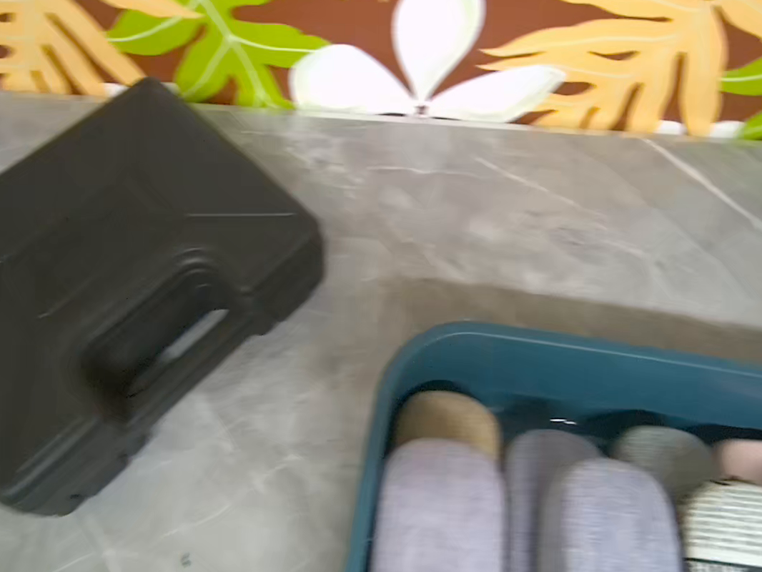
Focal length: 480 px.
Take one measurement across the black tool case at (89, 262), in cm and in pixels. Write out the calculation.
Actual size: about 18.3 cm
Edges: (21, 160), (180, 399)
Apparent size = sqrt((180 - 21)^2 + (399 - 160)^2) = 287 px
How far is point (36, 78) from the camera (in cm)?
44.5
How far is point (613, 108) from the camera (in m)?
0.42
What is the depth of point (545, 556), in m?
0.23
